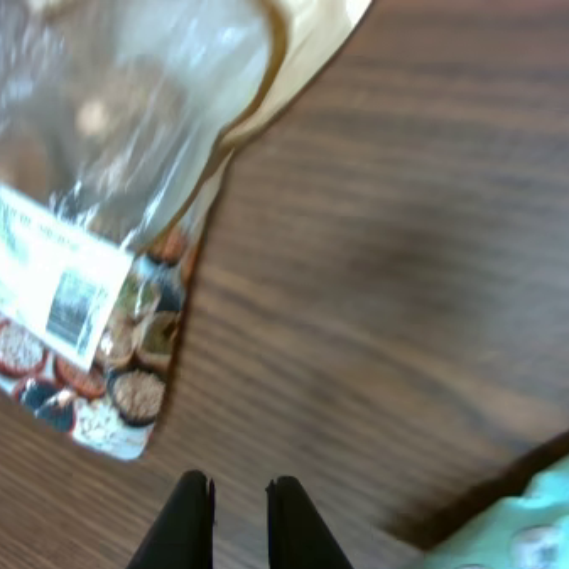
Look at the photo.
how far is the hand from the snack bag at pixel (x=56, y=144) at the finger tips
(a) 10.1 inches
(b) 20.9 inches
(c) 4.8 inches
Answer: (c)
